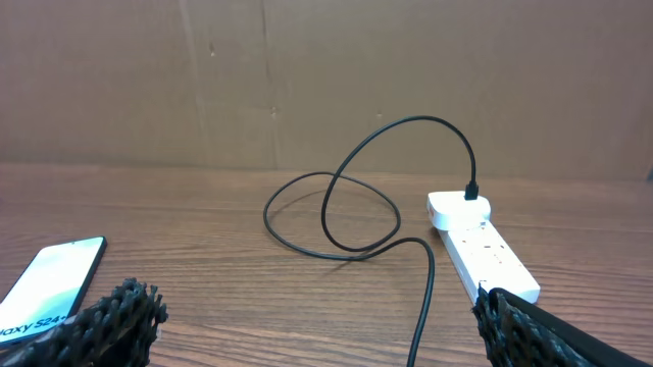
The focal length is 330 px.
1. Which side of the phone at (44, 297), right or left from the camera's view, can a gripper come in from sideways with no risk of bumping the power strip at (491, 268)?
left
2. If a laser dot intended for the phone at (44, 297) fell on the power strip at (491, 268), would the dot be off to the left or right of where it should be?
right
